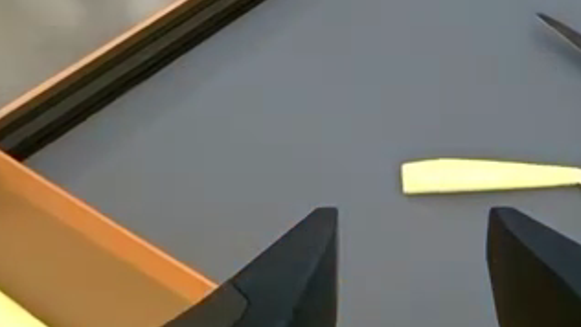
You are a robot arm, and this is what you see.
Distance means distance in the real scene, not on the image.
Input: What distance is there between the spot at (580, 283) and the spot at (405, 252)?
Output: ~272 mm
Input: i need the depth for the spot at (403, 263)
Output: ~338 mm
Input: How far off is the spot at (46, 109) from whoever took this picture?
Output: ~364 mm
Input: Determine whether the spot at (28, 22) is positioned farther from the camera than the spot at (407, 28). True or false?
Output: true
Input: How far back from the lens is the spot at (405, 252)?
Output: ~340 mm
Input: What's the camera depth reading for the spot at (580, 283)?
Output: ~72 mm
